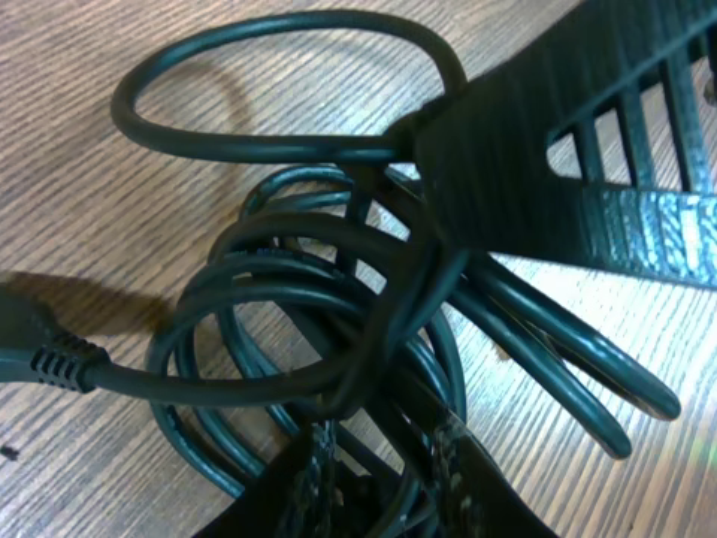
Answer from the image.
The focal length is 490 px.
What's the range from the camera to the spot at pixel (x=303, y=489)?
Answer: Maybe 7.0cm.
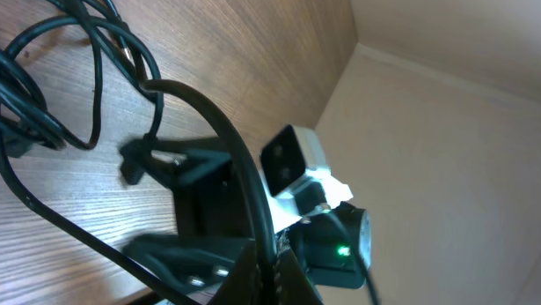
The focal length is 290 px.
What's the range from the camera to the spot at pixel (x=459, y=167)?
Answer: Maybe 79.1cm.
